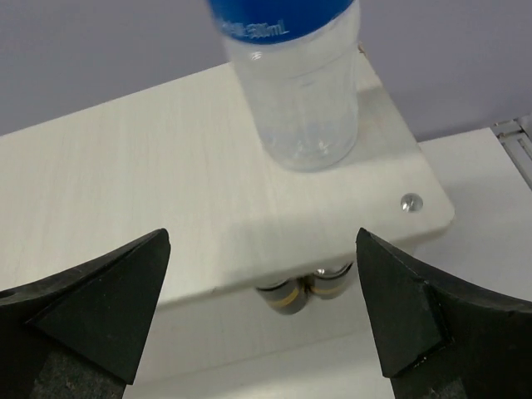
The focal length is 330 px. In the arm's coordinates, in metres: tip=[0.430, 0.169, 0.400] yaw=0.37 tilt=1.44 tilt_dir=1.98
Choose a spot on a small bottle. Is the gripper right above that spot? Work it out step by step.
Small bottle: at (293, 50)
Going straight down, the gripper lands at: (280, 268)
Offset right in the picture ~ 0.025 m
Offset up in the picture ~ 0.063 m
Picture right, in the arm's axes = (cos(yaw), sin(yaw)) = (cos(0.37), sin(0.37)) = (0.932, 0.362)
Picture up, in the arm's axes = (-sin(yaw), cos(yaw)) = (-0.362, 0.932)
Move = offset right * picture right + offset up * picture up = 0.025 * (0.932, 0.362) + 0.063 * (-0.362, 0.932) = (0.000, 0.068) m
Target = tip + move = (0.430, 0.169) + (0.000, 0.068) = (0.430, 0.237) m
Distance to move = sqrt(0.000**2 + 0.068**2) = 0.068 m
Lined up (within 0.02 m)? 0.068 >= 0.02, so no
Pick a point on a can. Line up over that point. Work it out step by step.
Can: at (287, 297)
Going straight down, the gripper lands at: (280, 268)
Offset right in the picture ~ -0.033 m (measured parallel to the ground, though from here the point appears right of the landing spot)
Offset up in the picture ~ 0.033 m (measured parallel to the ground, though from here the point appears below the landing spot)
Picture right, in the arm's axes = (cos(yaw), sin(yaw)) = (cos(0.37), sin(0.37)) = (0.932, 0.362)
Picture up, in the arm's axes = (-sin(yaw), cos(yaw)) = (-0.362, 0.932)
Move = offset right * picture right + offset up * picture up = -0.033 * (0.932, 0.362) + 0.033 * (-0.362, 0.932) = (-0.043, 0.019) m
Target = tip + move = (0.430, 0.169) + (-0.043, 0.019) = (0.387, 0.188) m
Distance to move = sqrt((-0.043)**2 + 0.019**2) = 0.047 m
Already lined up (within 0.02 m)? 0.047 >= 0.02, so no
